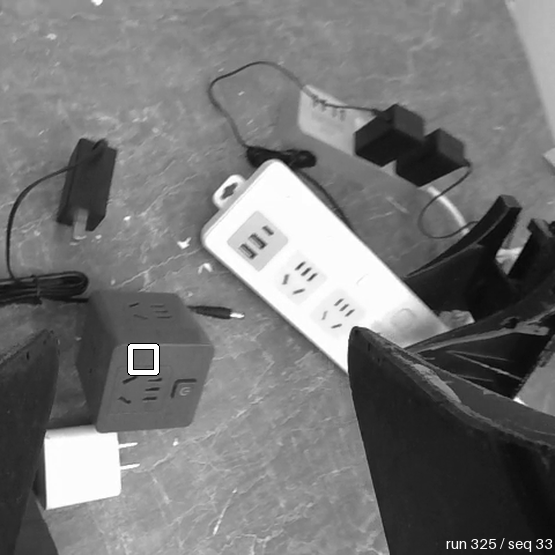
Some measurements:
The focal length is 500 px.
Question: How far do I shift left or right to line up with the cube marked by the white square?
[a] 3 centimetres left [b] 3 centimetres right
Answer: a

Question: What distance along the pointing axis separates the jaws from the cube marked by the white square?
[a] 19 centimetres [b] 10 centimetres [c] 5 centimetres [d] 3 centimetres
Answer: c

